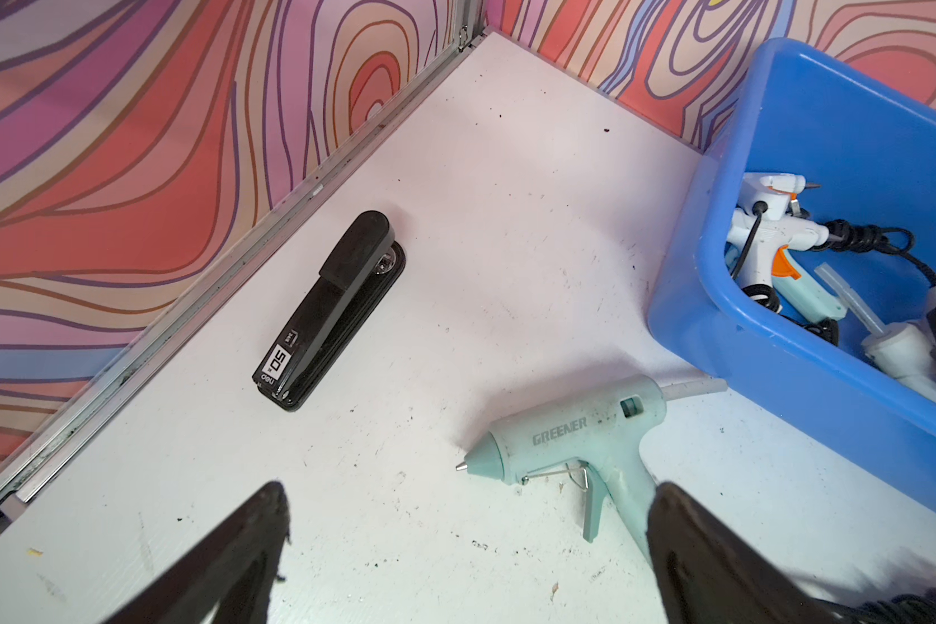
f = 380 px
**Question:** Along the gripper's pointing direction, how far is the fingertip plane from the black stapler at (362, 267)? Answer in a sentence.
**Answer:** The remaining forward travel before the fingers are even with the black stapler at (362, 267) is 19.3 centimetres.

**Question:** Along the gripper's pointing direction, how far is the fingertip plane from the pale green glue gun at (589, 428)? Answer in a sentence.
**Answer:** The remaining forward travel before the fingers are even with the pale green glue gun at (589, 428) is 14.1 centimetres.

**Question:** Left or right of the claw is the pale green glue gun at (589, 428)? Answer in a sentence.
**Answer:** In the photo, the pale green glue gun at (589, 428) is found to the right of the gripper.

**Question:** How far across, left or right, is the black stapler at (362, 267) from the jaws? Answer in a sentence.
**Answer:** Relative to the jaws, the side-to-side position of the black stapler at (362, 267) is 7.7 centimetres left.

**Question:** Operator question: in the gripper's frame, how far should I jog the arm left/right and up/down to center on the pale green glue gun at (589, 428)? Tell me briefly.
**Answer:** Move the gripper 9.0 centimetres right and 12.0 centimetres down.

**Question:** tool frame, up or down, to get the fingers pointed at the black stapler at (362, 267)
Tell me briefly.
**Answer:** Move down.

